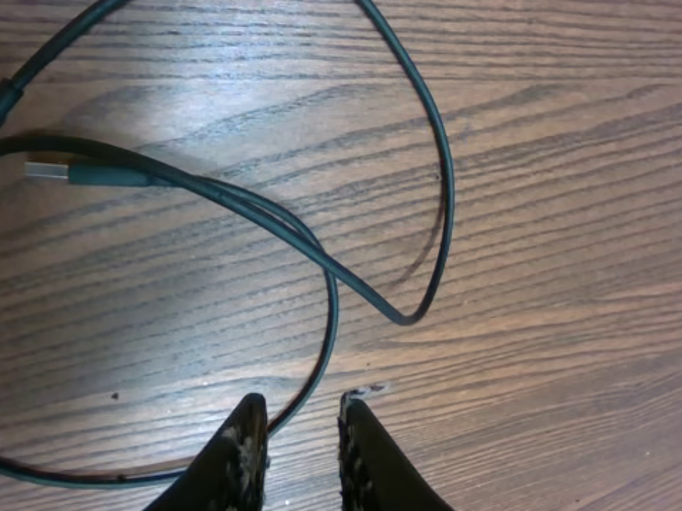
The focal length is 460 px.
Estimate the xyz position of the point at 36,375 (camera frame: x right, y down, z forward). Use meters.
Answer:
(-0.118, 0.047, 0.170)

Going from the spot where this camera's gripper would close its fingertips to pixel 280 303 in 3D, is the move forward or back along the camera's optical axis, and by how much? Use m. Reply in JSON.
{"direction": "forward", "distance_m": 0.108}

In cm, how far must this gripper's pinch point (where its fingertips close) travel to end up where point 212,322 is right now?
10.8

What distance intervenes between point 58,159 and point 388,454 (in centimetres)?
14.9

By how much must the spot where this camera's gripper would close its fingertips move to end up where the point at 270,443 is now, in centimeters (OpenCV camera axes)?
(-2.7, 5.8, 12.8)

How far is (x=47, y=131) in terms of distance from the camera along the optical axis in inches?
5.87

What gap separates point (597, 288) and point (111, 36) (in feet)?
0.92

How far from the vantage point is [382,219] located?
0.21 m

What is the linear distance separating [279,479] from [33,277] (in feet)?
0.49

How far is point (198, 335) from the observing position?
0.629 feet

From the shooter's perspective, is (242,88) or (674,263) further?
(674,263)

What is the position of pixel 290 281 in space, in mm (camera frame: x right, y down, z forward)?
(-22, 12, 201)

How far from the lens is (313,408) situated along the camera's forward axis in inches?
8.92

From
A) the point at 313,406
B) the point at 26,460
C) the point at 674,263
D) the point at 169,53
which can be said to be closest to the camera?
the point at 169,53

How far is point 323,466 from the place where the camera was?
0.788 feet

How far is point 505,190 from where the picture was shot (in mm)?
233

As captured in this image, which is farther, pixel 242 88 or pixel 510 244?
pixel 510 244

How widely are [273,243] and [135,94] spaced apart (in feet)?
0.25

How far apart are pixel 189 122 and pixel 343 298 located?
0.333 ft

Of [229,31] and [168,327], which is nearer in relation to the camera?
[229,31]

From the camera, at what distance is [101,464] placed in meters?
0.19

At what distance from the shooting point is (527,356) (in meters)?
0.28

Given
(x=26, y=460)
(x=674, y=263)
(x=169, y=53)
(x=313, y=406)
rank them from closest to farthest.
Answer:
(x=169, y=53)
(x=26, y=460)
(x=313, y=406)
(x=674, y=263)

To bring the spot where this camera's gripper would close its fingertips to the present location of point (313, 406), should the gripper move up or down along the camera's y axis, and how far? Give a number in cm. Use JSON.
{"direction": "down", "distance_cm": 4.1}

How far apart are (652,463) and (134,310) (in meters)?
0.40

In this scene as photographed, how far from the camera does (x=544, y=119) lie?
230mm

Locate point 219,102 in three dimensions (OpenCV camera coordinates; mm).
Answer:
(-45, -57, 169)
